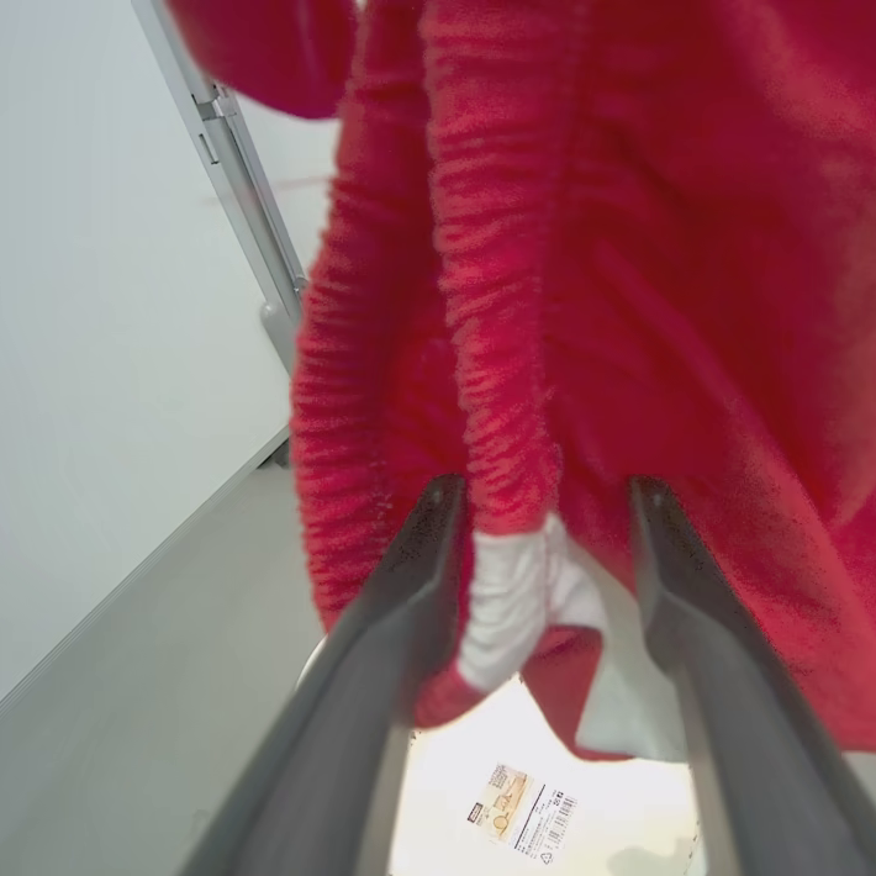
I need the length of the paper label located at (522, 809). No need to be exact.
The maximum extent of the paper label located at (522, 809) is roughly 8 centimetres.

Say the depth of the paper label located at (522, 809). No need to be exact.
Seen from the camera, the paper label located at (522, 809) lies at a depth of 49 centimetres.

